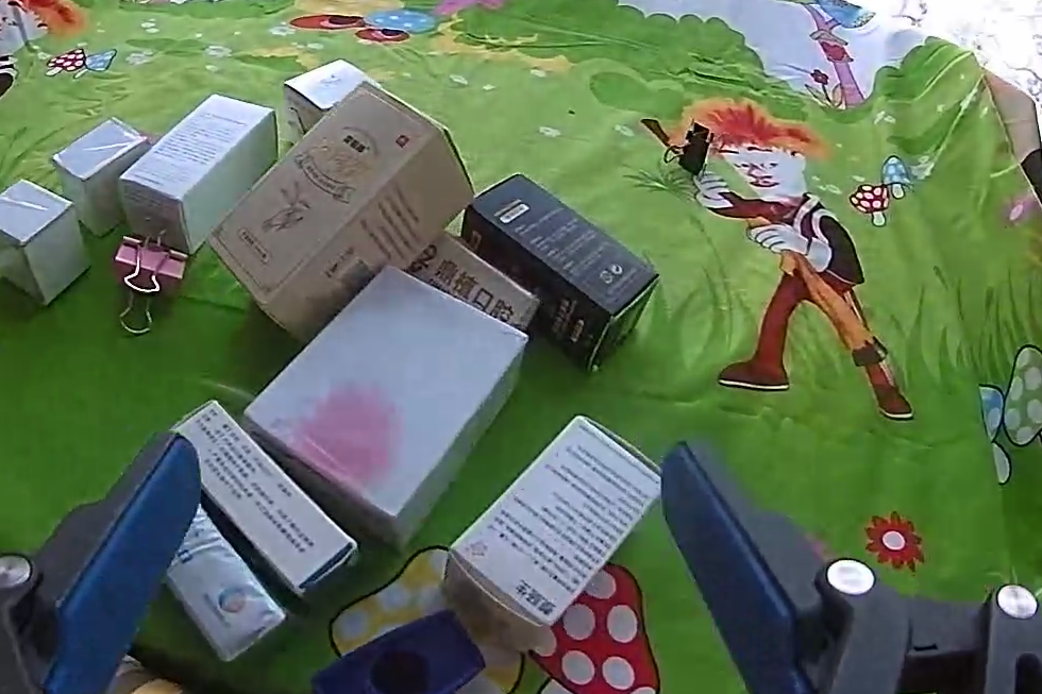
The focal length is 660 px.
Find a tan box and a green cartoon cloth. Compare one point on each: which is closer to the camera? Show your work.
Tan box: pixel (338, 203), depth ≈ 24.3 cm
Green cartoon cloth: pixel (635, 107), depth ≈ 42.8 cm
Depths: 24.3 < 42.8
Closer to the camera: tan box
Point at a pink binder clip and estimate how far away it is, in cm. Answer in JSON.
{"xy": [151, 266], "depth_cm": 27.3}
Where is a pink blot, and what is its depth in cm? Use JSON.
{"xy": [350, 437], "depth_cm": 21.2}
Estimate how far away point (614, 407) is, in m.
0.265
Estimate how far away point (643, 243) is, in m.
0.335
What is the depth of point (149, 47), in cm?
45.2
